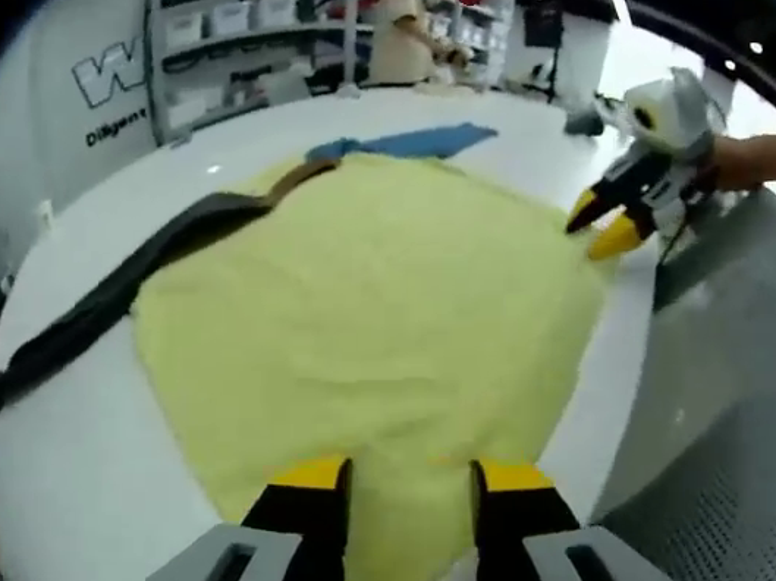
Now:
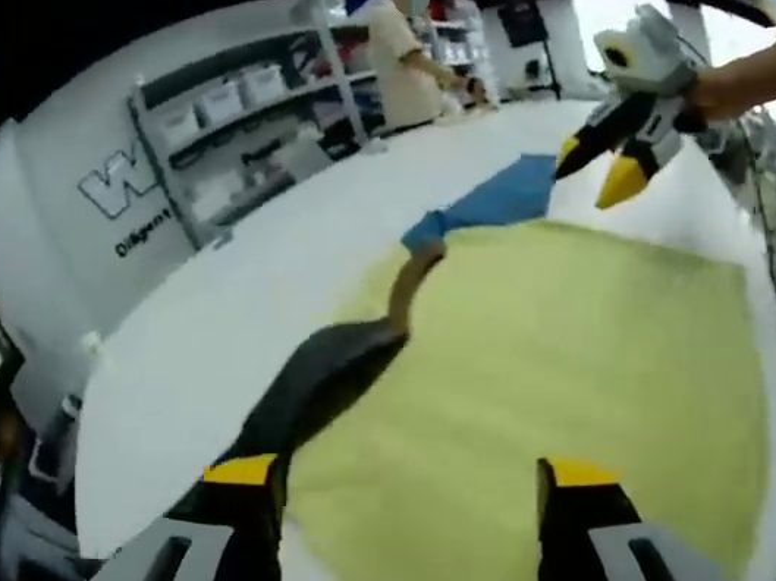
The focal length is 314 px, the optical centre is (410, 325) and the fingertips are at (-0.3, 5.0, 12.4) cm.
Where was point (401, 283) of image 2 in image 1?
[287, 178]
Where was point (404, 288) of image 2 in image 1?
[288, 182]
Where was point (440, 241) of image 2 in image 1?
[339, 157]
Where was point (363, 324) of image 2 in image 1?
[243, 196]
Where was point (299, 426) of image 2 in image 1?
[164, 253]
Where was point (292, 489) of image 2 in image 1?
[141, 291]
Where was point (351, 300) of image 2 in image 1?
[245, 182]
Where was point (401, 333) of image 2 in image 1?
[264, 206]
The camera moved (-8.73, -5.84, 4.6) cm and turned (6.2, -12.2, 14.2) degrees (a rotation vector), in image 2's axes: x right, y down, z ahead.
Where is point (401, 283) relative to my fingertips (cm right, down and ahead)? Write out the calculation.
Same point in image 1: (287, 178)
Lens distortion: too large to triangulate
Depth by eye ≈ 28.8 cm
Right of the camera = (x - centre x) · depth / focal length = (401 - 410) · 28.8 / 314 = -0.8 cm
Down from the camera = (y - centre y) · depth / focal length = (283 - 325) · 28.8 / 314 = -3.9 cm
Offset = (right, down, depth) - fingertips = (-0.8, -3.9, 28.8) - (-0.3, 5.0, 12.4) = (-0.5, -8.9, 16.4) cm
Would closing now pinch that exact spot? no
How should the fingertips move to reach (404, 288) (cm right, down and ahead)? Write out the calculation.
Same point in image 1: (288, 182)
Lens distortion: too large to triangulate
Depth by eye ≈ 28.5 cm
Right of the camera = (x - centre x) · depth / focal length = (404 - 410) · 28.5 / 314 = -0.5 cm
Down from the camera = (y - centre y) · depth / focal length = (288 - 325) · 28.5 / 314 = -3.4 cm
Offset = (right, down, depth) - fingertips = (-0.5, -3.4, 28.5) - (-0.3, 5.0, 12.4) = (-0.2, -8.4, 16.1) cm
Would closing now pinch that exact spot? no
